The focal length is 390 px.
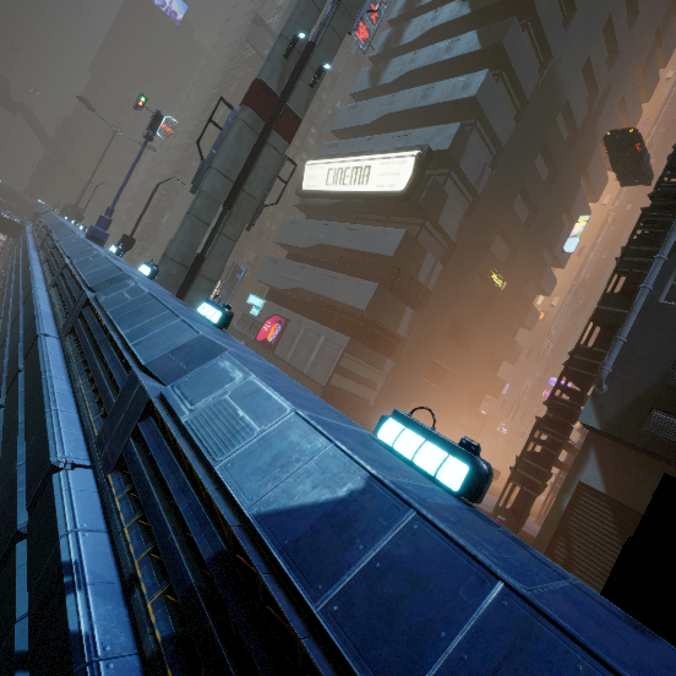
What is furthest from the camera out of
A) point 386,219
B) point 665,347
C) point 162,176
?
point 162,176

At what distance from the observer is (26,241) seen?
86.7 ft

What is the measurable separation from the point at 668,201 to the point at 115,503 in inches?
675

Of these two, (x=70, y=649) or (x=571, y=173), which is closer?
(x=70, y=649)

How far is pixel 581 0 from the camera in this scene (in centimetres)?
2249

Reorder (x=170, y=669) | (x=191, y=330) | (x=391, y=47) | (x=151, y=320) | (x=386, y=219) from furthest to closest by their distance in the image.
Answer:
1. (x=391, y=47)
2. (x=386, y=219)
3. (x=151, y=320)
4. (x=191, y=330)
5. (x=170, y=669)

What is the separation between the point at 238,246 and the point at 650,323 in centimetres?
3888

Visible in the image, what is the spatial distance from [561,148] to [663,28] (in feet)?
48.0

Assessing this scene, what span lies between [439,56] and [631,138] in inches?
458

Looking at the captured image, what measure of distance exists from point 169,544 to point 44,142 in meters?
94.9

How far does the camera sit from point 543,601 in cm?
208

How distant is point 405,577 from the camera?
2312 millimetres

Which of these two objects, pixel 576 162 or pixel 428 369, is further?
pixel 576 162

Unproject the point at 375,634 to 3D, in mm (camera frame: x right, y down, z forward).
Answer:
(206, 1625, 2104)

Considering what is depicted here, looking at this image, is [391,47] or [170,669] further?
[391,47]

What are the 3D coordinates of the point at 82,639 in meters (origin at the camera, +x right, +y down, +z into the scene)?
(-1.98, 2.35, 3.02)

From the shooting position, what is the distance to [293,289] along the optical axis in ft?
80.6

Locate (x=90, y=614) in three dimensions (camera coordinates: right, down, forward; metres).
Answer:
(-2.05, 2.29, 3.21)

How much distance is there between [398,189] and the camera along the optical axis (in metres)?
20.6

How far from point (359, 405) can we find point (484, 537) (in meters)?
18.3

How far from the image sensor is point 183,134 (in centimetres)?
7329

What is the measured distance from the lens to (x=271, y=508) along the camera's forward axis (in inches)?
117

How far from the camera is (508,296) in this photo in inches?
1064
